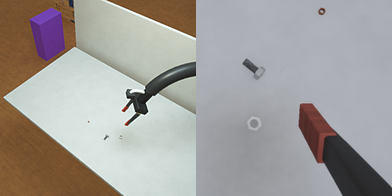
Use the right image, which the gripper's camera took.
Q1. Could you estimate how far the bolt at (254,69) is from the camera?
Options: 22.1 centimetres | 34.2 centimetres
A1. 34.2 centimetres

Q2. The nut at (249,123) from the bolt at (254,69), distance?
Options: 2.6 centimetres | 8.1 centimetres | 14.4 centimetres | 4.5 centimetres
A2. 8.1 centimetres

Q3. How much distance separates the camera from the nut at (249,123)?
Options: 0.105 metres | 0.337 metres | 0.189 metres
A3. 0.337 metres

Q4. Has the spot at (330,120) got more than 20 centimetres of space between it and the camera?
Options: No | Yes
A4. Yes

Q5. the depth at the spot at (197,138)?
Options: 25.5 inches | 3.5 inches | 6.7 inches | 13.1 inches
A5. 13.1 inches

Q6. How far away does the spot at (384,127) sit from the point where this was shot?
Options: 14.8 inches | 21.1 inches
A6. 14.8 inches

